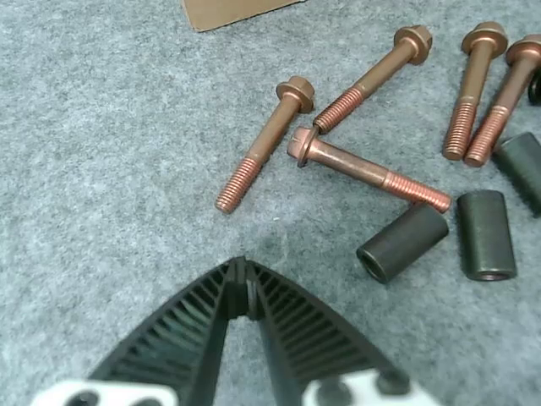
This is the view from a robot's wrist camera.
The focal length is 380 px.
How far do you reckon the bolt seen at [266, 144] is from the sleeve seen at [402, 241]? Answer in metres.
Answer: 0.074 m.
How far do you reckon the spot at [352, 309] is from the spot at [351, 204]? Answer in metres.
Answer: 0.047 m.
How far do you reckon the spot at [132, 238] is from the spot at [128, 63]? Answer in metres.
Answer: 0.105 m.
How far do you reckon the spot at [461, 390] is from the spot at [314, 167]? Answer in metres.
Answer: 0.108 m.
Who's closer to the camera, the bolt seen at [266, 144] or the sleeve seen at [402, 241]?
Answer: The sleeve.
